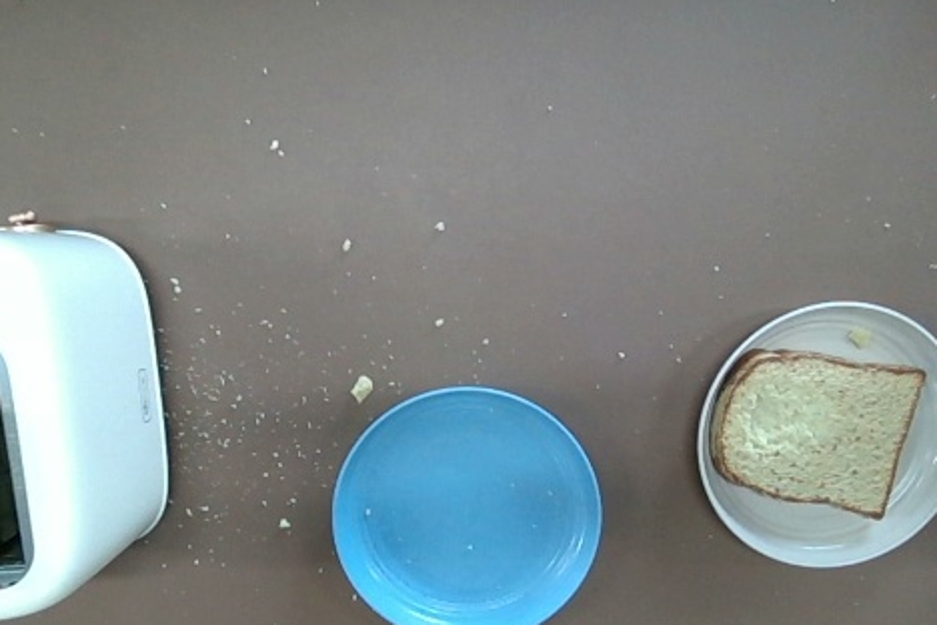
Prompt: Keeping the toaster where it is, which way must the blue plate at column 465, row 515 be moved to reach it, right or left? Answer in JSON.
Response: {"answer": "left"}

Prompt: Would the blue plate at column 465, row 515 be narrow enough to fit between fingers spread 8 centimetres apart? Answer in JSON.
Response: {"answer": false}

Prompt: To land on the toaster, should the blue plate at column 465, row 515 move up or down on screen? Answer in JSON.
Response: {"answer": "up"}

